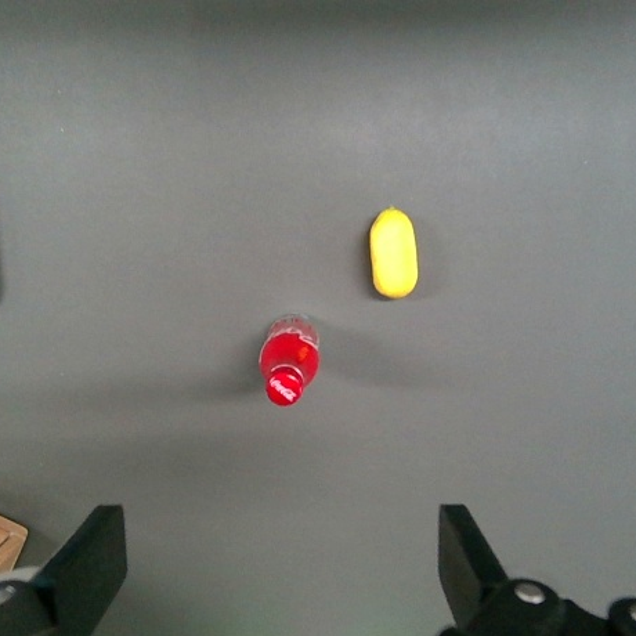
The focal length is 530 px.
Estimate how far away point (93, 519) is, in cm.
12.8
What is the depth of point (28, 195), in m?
0.545
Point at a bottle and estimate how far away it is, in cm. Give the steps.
Position in the image: (289, 356)
Opposite edges: (260, 360), (318, 360)
Span in pixels = 318 - 260 = 58 px
True span ≈ 5.0 cm
Depth = focal length * true span / span in pixels = 530 * 5.0 / 58 = 45.7 cm
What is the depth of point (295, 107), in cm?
53.1
